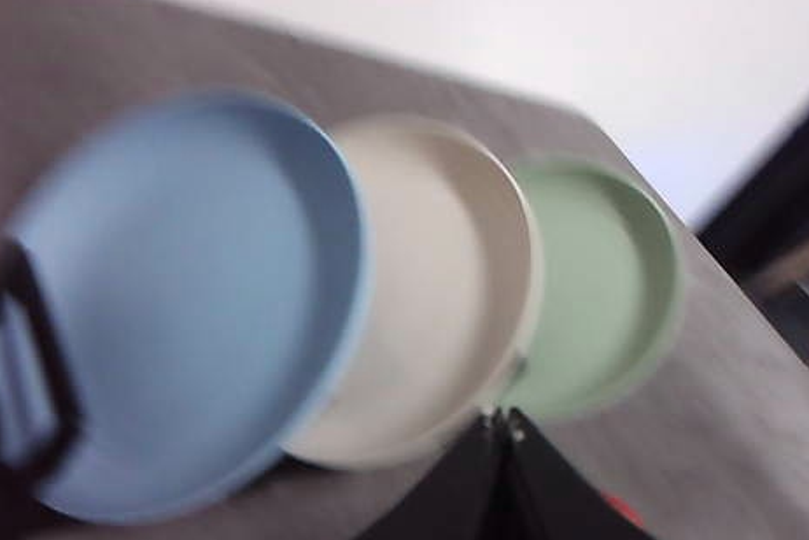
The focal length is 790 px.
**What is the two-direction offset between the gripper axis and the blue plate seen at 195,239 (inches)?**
It's 5.8 in to the left and 1.8 in down in the gripper's frame.

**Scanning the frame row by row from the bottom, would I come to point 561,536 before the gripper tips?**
Yes.

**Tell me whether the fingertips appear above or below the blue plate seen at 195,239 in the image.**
In the image, the fingertips are below the blue plate seen at 195,239.

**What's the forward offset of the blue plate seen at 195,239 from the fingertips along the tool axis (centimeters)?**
The blue plate seen at 195,239 is 24.9 cm ahead.

